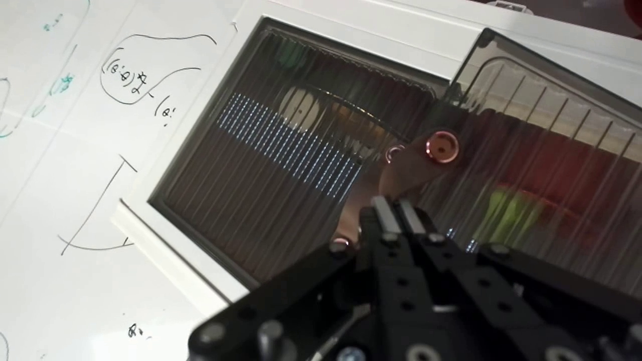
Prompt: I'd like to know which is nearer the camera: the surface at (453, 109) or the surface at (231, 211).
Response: Pretty sure it's the surface at (453, 109).

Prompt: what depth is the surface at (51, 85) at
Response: I'd estimate 942 mm.

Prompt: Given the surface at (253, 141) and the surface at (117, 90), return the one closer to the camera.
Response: That would be the surface at (253, 141).

